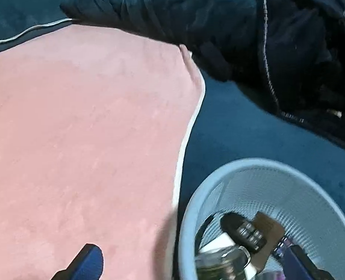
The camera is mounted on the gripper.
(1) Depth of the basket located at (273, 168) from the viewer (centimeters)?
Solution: Approximately 26.7 centimeters.
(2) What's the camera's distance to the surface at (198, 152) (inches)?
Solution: Approximately 13.8 inches.
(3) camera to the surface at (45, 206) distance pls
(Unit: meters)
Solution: Approximately 0.213 meters.
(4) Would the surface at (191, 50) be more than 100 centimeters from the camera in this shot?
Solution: No.
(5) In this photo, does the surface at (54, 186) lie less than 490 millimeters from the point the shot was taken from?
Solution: Yes.
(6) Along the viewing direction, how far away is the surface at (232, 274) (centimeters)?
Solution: Approximately 15.4 centimeters.
